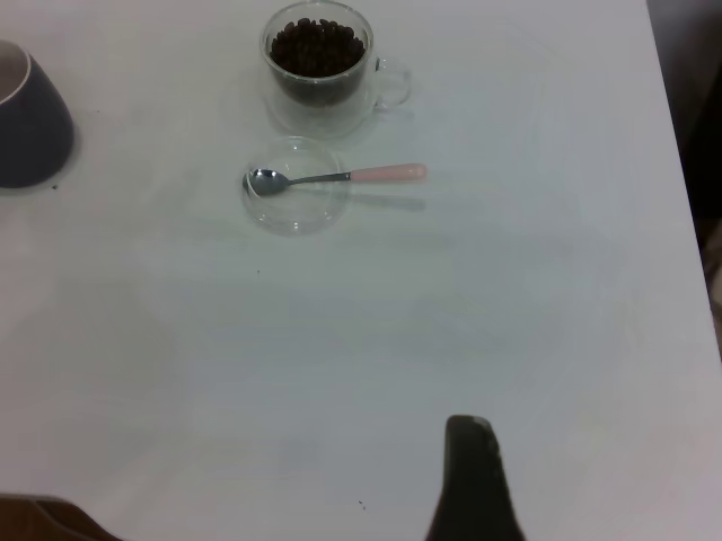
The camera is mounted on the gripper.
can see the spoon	yes
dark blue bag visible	no
